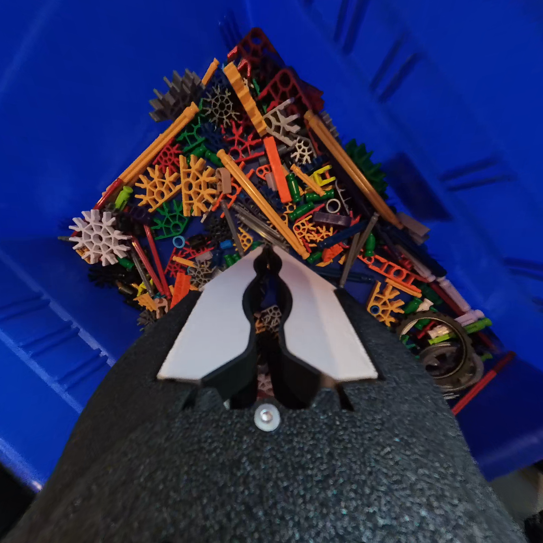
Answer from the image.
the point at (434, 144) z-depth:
3.4 inches
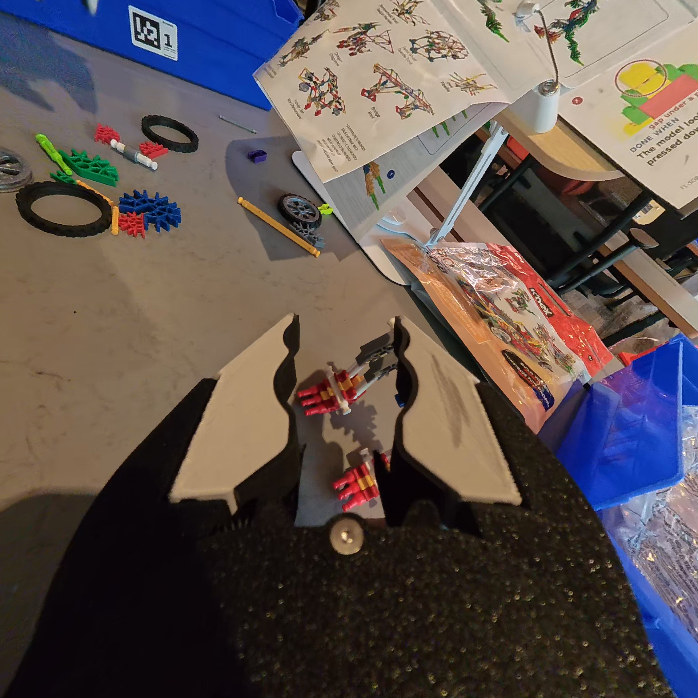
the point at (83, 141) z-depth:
9.0 inches
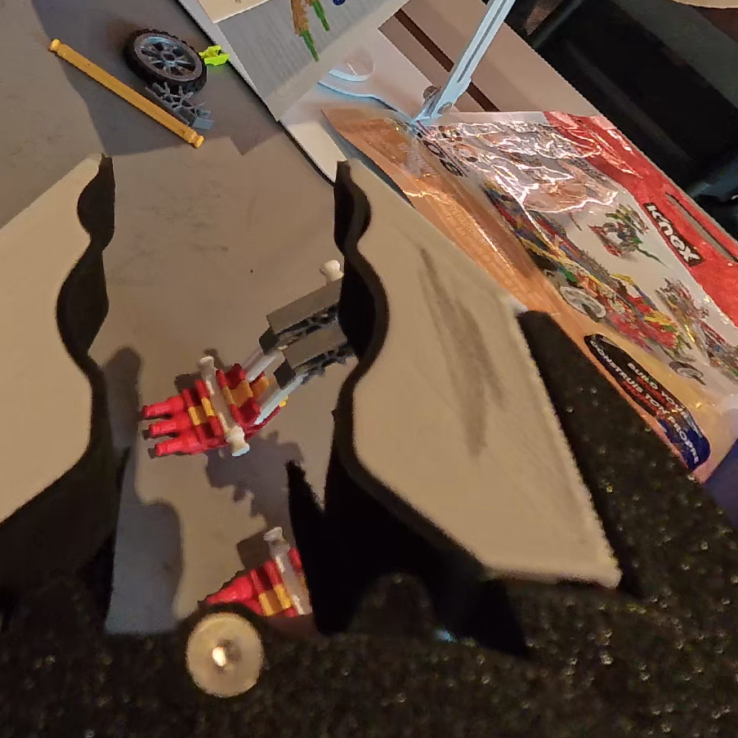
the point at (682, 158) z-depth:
53.6 inches
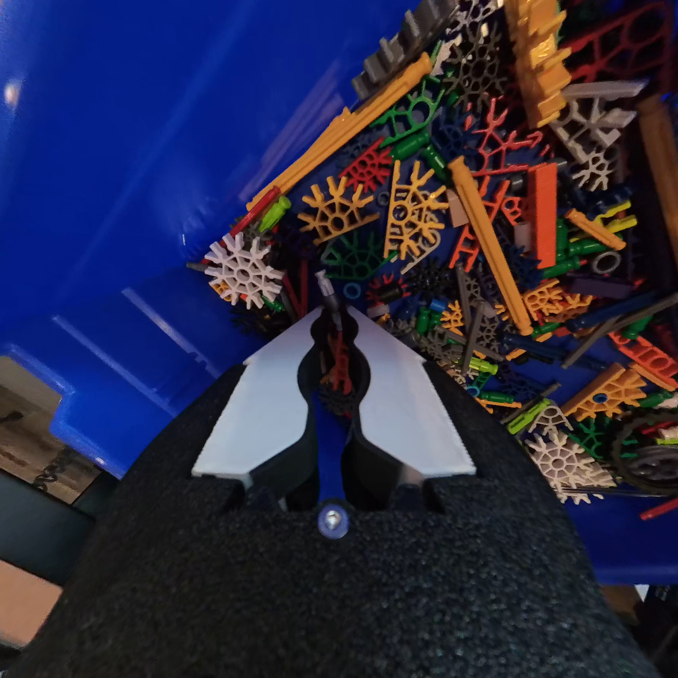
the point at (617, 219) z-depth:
4.3 inches
